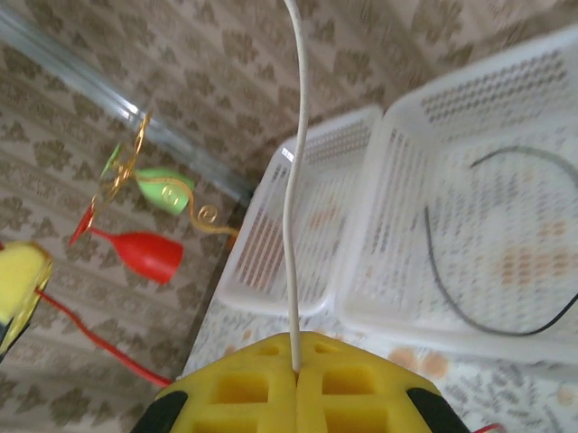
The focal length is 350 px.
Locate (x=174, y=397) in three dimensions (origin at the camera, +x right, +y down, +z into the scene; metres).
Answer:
(-0.021, 0.032, 0.062)

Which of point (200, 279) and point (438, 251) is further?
point (200, 279)

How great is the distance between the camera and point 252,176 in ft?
3.148

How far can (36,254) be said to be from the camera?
0.642ft

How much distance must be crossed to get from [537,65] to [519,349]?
329 mm

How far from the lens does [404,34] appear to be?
0.493 m

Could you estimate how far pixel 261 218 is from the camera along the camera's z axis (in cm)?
66.9

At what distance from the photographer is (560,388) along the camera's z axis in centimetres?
31.1

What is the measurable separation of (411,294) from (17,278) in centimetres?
40.6

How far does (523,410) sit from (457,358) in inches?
2.89

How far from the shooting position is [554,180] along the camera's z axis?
400 mm

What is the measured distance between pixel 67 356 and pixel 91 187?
34.5 cm

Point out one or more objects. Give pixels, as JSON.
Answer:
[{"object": "thin white cable", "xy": [288, 207]}, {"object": "black cable", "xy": [440, 284]}]

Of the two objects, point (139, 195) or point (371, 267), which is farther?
point (139, 195)

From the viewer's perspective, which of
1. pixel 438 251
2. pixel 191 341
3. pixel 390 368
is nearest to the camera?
pixel 390 368

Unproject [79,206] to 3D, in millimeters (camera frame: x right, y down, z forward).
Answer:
(-445, -21, 732)

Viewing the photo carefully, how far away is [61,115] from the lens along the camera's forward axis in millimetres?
733

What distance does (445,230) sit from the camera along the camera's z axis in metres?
0.469
